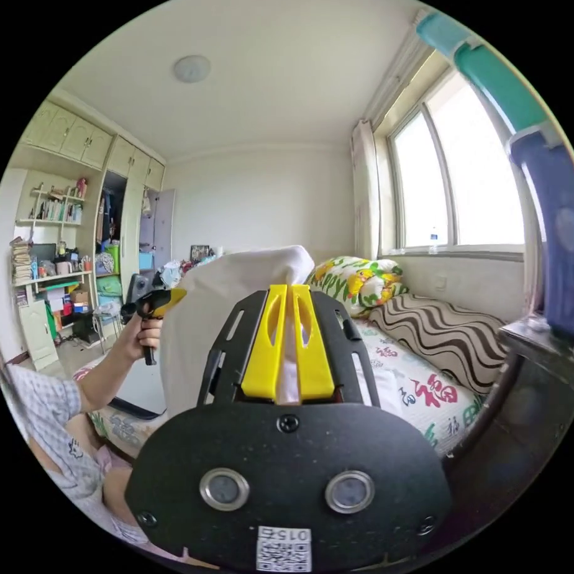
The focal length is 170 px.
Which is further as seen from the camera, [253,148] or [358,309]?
[253,148]

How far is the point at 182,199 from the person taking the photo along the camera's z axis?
312.9 cm

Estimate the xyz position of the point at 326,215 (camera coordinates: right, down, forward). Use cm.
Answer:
(74.4, -134.1, 308.4)

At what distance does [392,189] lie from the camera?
82.30 inches

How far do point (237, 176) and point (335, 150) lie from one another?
2067 mm

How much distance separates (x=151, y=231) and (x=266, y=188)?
279.4 centimetres

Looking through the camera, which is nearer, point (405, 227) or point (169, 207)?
point (405, 227)

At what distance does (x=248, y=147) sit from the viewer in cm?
291.6

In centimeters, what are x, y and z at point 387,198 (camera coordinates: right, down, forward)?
(147.1, -129.7, 211.9)

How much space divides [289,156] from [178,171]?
2.556m

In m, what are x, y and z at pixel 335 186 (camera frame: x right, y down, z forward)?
(0.942, -1.952, 2.975)

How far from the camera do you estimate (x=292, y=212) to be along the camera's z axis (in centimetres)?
311.1

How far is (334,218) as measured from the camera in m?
3.086

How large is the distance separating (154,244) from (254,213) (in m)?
2.467

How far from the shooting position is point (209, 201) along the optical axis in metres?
3.134

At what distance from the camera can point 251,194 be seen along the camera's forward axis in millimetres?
3088

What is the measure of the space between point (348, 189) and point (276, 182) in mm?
1397

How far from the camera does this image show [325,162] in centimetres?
289.9

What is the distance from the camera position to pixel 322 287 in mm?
2055

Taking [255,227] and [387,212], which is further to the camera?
[255,227]

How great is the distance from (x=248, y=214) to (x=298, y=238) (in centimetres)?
109.4
